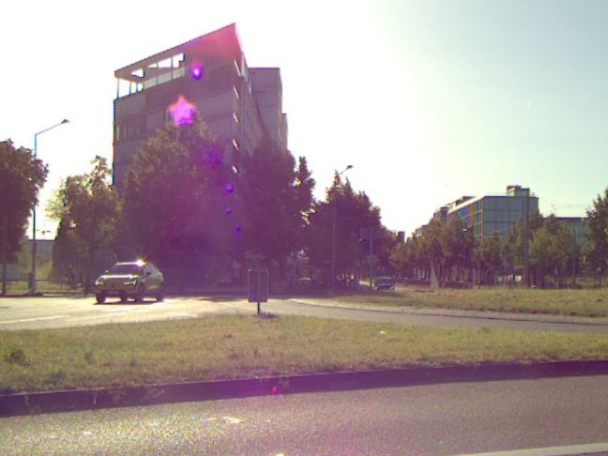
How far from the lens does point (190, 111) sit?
68.7 meters

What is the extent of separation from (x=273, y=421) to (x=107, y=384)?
1.84 m

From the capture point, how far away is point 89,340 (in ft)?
39.7

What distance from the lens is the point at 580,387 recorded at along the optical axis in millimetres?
10595

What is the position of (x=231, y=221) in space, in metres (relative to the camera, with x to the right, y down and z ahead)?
(-5.38, -0.39, 67.35)

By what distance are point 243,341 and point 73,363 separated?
3236 millimetres

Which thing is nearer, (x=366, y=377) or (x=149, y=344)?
(x=366, y=377)

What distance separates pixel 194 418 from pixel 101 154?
55791 mm

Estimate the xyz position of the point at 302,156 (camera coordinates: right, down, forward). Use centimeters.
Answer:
(-21, -548, 7478)

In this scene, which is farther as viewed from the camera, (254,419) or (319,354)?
(319,354)

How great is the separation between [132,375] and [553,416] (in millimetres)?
4085

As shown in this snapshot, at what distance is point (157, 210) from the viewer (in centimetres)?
6604

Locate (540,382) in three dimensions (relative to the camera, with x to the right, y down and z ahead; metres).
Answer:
(2.73, 1.72, 10.86)

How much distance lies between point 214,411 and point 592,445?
3.22m

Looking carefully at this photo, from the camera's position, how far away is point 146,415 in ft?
26.2

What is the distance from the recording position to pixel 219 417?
26.8ft

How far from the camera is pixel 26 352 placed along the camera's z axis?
10.4m

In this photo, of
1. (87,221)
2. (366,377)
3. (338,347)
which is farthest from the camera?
(87,221)

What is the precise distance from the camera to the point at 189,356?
10.7 meters

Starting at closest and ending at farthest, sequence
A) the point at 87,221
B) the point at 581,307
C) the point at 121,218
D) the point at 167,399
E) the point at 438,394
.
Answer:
1. the point at 167,399
2. the point at 438,394
3. the point at 581,307
4. the point at 87,221
5. the point at 121,218

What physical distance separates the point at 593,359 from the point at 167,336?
588cm

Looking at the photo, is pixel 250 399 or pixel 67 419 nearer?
pixel 67 419

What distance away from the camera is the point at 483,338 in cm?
1348
